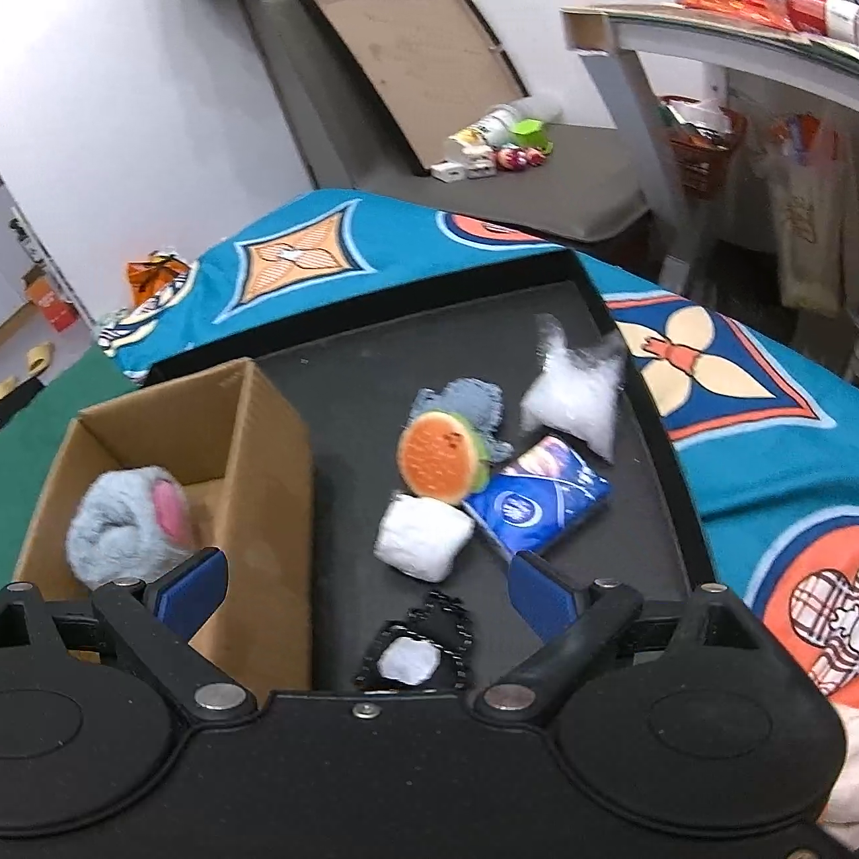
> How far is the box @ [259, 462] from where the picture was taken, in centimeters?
Roughly 25.9 centimeters
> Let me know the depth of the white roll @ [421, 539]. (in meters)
Roughly 0.258 meters
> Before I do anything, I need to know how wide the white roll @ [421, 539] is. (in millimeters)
Roughly 45 millimeters
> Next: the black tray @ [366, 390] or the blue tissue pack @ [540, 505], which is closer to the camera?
The blue tissue pack
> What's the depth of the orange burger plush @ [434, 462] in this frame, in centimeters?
Roughly 28.2 centimeters
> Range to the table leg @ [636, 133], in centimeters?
Roughly 36.3 centimeters
